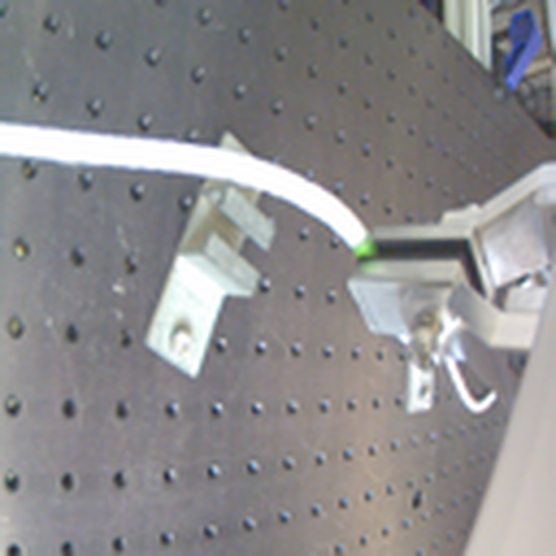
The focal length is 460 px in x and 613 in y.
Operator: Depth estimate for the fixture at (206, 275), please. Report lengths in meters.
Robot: The depth is 0.218 meters.
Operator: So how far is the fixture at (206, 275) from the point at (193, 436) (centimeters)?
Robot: Around 6.1 centimeters, point to point.
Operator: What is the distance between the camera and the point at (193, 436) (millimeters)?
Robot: Depth: 220 millimeters.
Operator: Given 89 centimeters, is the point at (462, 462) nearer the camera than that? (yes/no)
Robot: yes
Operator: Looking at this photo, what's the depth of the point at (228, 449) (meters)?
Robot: Looks like 0.232 meters.
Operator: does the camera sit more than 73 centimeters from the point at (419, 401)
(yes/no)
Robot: no
